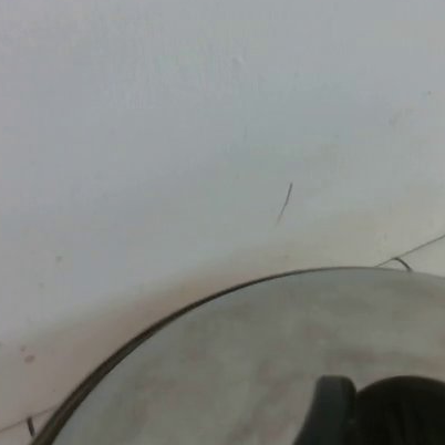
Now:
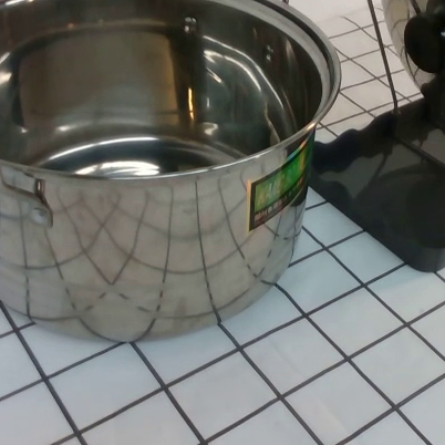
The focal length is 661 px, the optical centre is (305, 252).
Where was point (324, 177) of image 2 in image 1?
out of view
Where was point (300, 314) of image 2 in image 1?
out of view
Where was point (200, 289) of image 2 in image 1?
out of view
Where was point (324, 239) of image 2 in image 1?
out of view
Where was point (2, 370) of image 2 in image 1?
out of view
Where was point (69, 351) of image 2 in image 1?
out of view
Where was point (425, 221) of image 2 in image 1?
out of view
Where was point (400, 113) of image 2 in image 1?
out of view
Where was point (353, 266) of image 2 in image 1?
out of view
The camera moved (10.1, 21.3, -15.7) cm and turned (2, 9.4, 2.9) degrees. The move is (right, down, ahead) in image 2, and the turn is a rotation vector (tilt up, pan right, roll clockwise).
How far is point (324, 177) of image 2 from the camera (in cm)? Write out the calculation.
Match in image 1: out of view, so can't triangulate
Estimated depth: about 47.9 cm
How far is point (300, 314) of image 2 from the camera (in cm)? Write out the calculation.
Match in image 1: out of view, so can't triangulate
Estimated depth: about 39.4 cm
